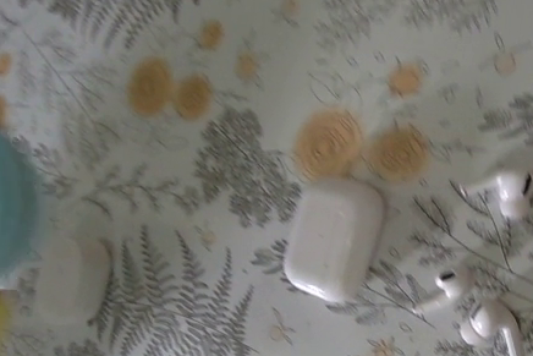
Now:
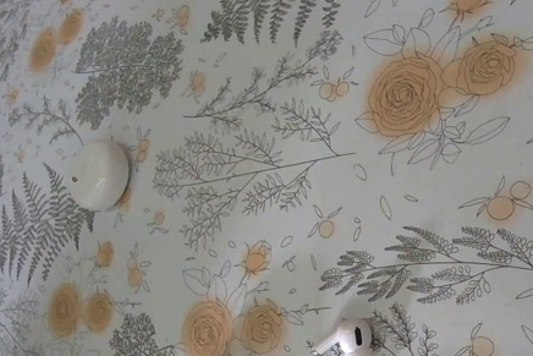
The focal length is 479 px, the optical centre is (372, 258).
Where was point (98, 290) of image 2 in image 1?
[195, 74]
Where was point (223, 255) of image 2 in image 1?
[364, 65]
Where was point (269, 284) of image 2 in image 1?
[417, 109]
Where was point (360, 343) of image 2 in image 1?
[525, 193]
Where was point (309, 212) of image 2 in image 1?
[488, 40]
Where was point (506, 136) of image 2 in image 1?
out of view
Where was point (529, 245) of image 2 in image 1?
out of view
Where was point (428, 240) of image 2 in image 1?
out of view
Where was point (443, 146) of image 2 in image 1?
out of view
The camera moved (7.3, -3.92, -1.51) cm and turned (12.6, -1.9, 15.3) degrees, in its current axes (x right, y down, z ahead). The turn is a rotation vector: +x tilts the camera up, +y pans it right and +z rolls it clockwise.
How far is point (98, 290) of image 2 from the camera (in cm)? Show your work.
Same point in image 1: (195, 74)
Lens distortion: small
Corrected for the turn = (195, 74) rotated by (-12.6, 1.9, -15.3) degrees = (194, 234)
Shift in x = 194 − 98 = 96 px
Pixels from centre = 194 − 372 = -178 px
Depth = (focal length × move right − pixels from centre × move ahead) ÷ shift = (479 × 7.3 − (-178) × (-1.51)) ÷ 96 = (3496.7 − 268.78) ÷ 96 = 3227.92 ÷ 96 = 33.6 cm
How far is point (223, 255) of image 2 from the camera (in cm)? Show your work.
Same point in image 1: (364, 65)
Lens distortion: small
Corrected for the turn = (364, 65) rotated by (-12.6, 1.9, -15.3) degrees = (346, 184)
Shift in x = 346 − 223 = 123 px
Pixels from centre = 346 − 372 = -26 px
Depth = (focal length × move right − pixels from centre × move ahead) ÷ shift = (479 × 7.3 − (-26) × (-1.51)) ÷ 123 = (3496.7 − 39.26) ÷ 123 = 3457.44 ÷ 123 = 28.1 cm
